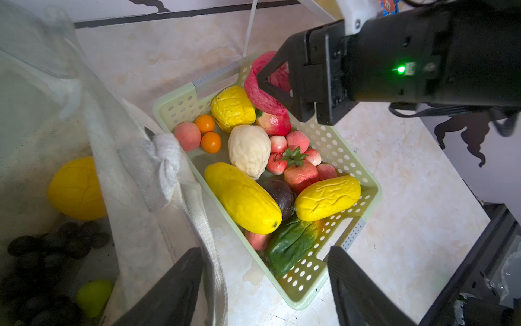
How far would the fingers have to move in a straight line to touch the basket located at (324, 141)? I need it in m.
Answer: About 0.255 m.
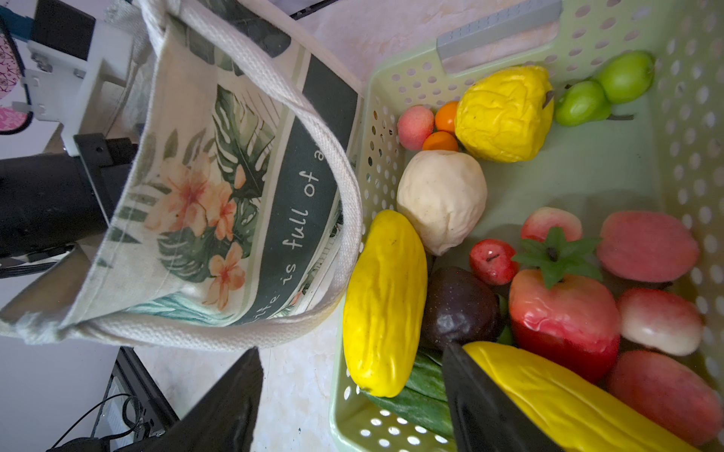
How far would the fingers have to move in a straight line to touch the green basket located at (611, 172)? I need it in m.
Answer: About 0.232 m.
